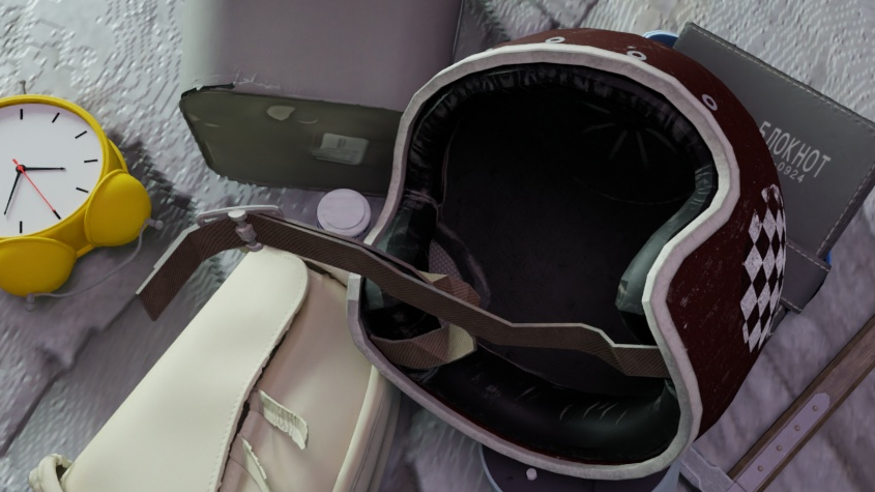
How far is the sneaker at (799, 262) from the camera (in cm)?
67.9
